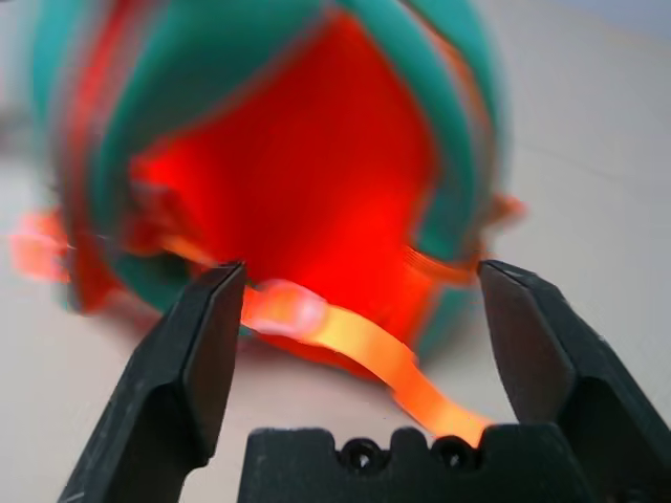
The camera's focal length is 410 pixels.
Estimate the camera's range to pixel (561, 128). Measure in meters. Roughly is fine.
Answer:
0.50 meters
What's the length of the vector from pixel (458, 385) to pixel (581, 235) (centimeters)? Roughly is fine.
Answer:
20 centimeters
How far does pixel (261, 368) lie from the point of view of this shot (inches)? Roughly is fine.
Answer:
11 inches
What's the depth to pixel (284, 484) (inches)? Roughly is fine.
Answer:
2 inches
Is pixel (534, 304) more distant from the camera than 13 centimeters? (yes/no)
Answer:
No
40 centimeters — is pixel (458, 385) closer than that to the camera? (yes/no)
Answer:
Yes
